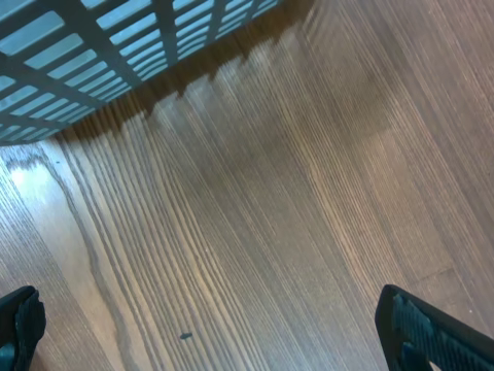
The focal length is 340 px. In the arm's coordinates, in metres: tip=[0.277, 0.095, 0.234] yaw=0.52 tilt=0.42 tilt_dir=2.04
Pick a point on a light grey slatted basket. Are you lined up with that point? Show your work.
Light grey slatted basket: at (2, 67)
Spot straight below the gripper: (203, 211)
Gap right in the image ~ -0.086 m
Gap up in the image ~ 0.080 m
Image right, in the arm's axes = (cos(yaw), sin(yaw)) = (cos(0.52), sin(0.52)) = (0.868, 0.497)
Image up, in the arm's axes = (-sin(yaw), cos(yaw)) = (-0.497, 0.868)
Move = gap right * image right + gap up * image up = -0.086 * (0.868, 0.497) + 0.080 * (-0.497, 0.868) = (-0.114, 0.027) m
Target = tip + move = (0.277, 0.095) + (-0.114, 0.027) = (0.163, 0.122) m
Distance to move = sqrt((-0.114)**2 + 0.027**2) = 0.117 m
Lined up (within 0.02 m)? 0.117 >= 0.02, so no
